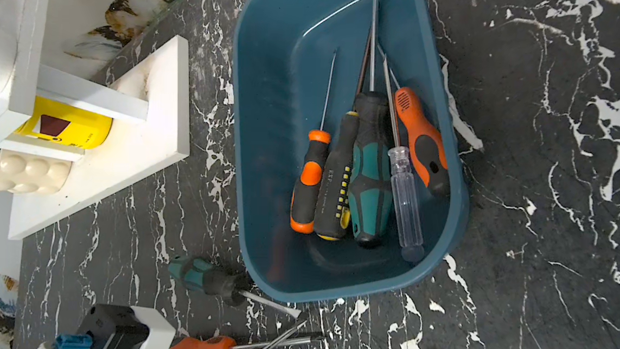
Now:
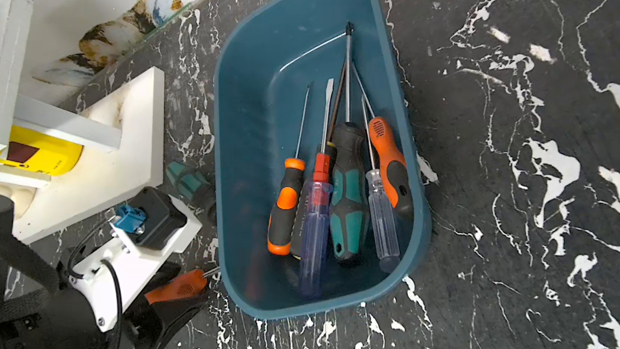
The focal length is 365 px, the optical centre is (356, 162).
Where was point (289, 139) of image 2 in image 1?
[314, 110]
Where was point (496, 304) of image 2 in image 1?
[552, 287]
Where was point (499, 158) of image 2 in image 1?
[558, 121]
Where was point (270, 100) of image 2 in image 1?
[296, 65]
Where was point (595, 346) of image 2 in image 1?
out of view
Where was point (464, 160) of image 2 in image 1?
[515, 124]
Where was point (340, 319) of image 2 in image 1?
[374, 299]
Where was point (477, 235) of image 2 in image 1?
[529, 209]
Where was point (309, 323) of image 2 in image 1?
[340, 301]
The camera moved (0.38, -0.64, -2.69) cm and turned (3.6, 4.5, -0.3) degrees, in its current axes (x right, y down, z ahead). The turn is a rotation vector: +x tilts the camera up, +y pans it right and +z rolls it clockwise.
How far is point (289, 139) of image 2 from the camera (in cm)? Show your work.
Same point in image 1: (314, 110)
Lens distortion: small
Without the rotation = (314, 110) rotated by (-3.6, -4.5, 0.3) degrees = (285, 132)
Shift in y = 132 - 139 = -7 px, too small to triangulate
Depth by eye: about 36.1 cm
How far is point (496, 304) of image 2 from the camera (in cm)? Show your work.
Same point in image 1: (552, 287)
Lens distortion: small, but non-square pixels can throw off triangulation
Depth by eye: about 24.7 cm
